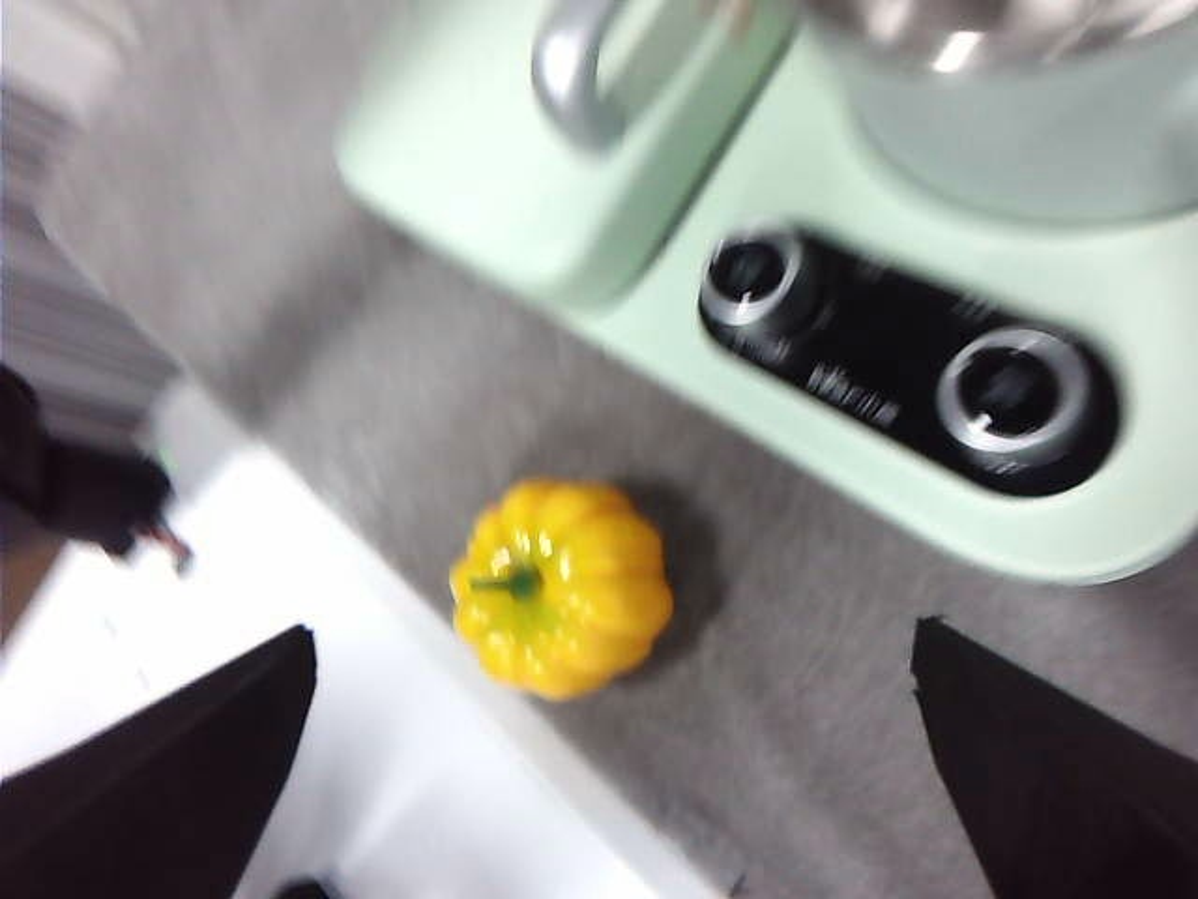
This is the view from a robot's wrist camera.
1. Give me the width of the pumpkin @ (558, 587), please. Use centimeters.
8.0 cm.
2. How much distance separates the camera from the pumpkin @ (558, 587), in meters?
0.296 m.
